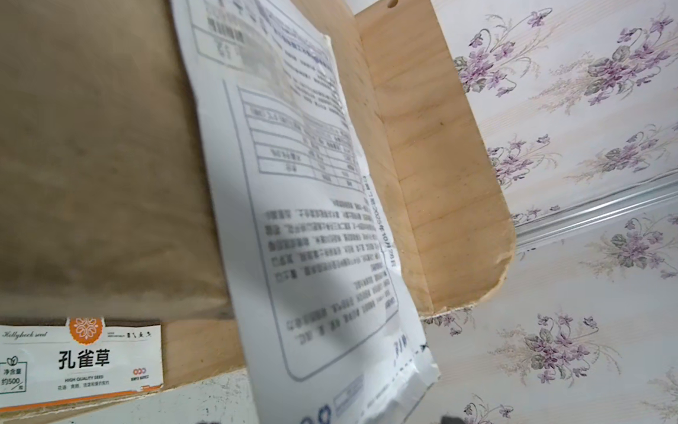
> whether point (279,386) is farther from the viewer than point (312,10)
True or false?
false
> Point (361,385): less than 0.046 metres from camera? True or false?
false
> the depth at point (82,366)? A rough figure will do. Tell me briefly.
Point (82,366) is at a depth of 0.25 metres.
